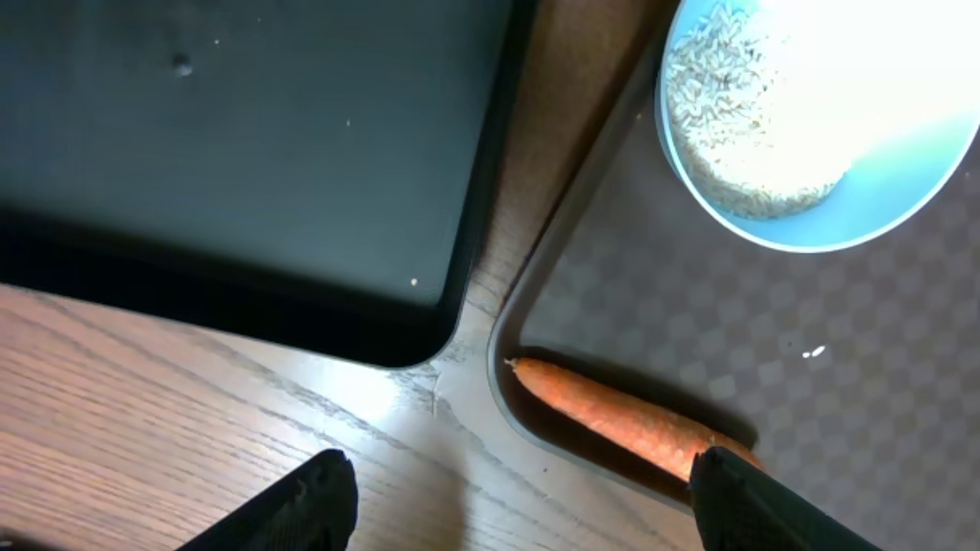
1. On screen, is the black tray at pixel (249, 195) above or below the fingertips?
above
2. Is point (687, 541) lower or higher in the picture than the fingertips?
lower
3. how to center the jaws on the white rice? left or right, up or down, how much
right: 101mm, up: 26mm
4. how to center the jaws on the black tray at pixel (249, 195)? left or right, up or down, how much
left: 115mm, up: 11mm
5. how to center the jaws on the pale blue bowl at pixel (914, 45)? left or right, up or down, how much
right: 153mm, up: 69mm
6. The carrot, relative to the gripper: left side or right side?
right
